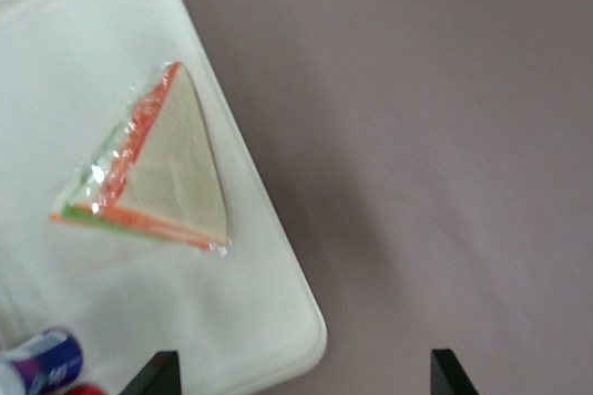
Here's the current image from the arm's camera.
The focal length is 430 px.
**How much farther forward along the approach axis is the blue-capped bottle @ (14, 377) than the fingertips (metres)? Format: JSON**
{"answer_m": 0.132}

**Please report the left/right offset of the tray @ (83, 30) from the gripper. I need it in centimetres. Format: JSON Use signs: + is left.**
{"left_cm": 20.2}

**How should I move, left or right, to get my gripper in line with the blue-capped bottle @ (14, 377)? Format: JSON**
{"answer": "left"}

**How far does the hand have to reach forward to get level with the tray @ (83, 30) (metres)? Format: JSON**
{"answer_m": 0.220}

